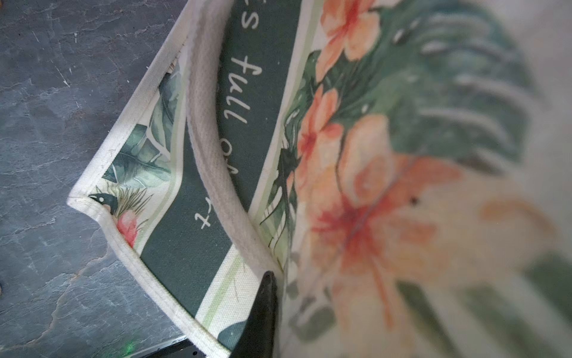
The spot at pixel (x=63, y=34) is 0cm above the work surface.
